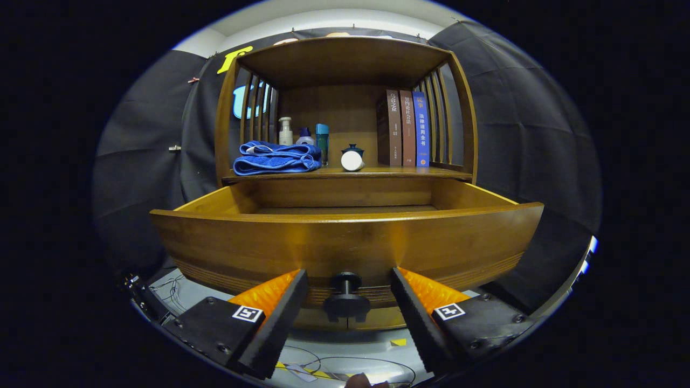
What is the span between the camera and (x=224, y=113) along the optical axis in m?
0.277

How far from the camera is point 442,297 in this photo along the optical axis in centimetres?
8.3

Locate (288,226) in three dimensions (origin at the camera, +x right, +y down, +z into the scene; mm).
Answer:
(-46, 22, 128)

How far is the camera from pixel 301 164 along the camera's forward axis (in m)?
0.336

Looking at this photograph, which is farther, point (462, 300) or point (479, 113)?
point (479, 113)

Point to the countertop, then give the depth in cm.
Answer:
(388, 173), 29.8 cm

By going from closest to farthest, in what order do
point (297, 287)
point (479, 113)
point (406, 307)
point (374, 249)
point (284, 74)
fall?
1. point (406, 307)
2. point (297, 287)
3. point (374, 249)
4. point (284, 74)
5. point (479, 113)

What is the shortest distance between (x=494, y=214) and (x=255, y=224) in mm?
220

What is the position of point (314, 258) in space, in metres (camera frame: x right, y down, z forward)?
(-0.029, 0.055, 0.139)

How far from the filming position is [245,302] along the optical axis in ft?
0.256

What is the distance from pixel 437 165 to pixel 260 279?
48.5 cm

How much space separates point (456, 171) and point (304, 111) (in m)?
0.568

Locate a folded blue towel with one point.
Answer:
[276, 158]

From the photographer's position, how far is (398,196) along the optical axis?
0.426 meters

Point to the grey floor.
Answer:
(334, 366)

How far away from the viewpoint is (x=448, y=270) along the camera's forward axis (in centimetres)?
14.8

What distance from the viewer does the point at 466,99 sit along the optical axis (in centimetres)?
24.7

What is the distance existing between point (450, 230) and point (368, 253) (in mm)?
75

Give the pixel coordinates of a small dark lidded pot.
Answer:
(353, 148)

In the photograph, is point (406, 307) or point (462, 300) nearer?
point (462, 300)

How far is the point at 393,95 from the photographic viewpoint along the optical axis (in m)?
0.403
